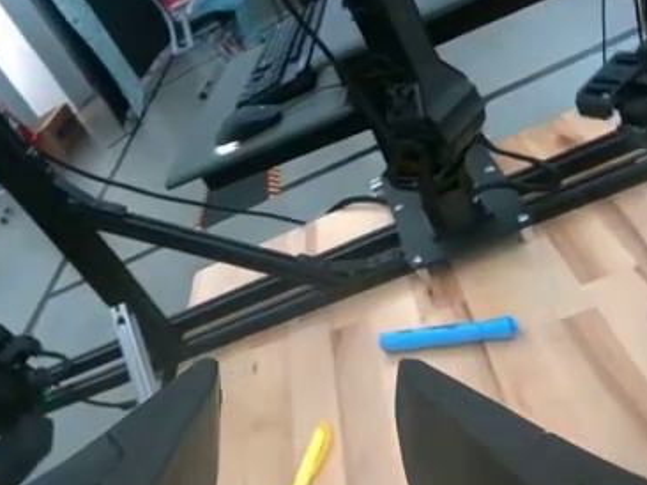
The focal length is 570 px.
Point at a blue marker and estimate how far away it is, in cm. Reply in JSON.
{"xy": [501, 328], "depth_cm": 48.3}
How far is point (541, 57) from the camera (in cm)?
260.7
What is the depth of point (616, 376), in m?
0.416
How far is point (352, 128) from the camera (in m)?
0.875
